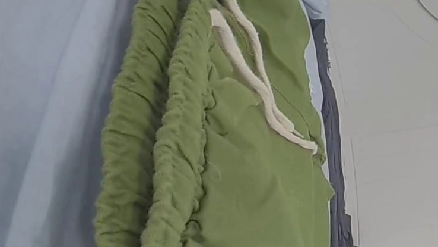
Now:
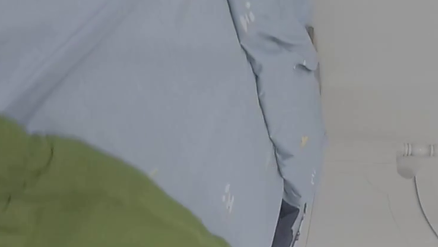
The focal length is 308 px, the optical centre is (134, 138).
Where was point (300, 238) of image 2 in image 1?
[333, 64]
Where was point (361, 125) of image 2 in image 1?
out of view
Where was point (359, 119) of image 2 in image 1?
out of view
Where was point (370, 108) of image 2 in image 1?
out of view
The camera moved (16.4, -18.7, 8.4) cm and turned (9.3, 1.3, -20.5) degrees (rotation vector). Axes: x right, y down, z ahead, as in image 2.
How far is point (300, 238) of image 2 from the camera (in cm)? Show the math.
Same point in image 1: (333, 64)
Lens distortion: too large to triangulate
Depth ≈ 104.7 cm
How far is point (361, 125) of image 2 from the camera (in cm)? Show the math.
Same point in image 1: out of view, so can't triangulate
Depth ≈ 125.3 cm
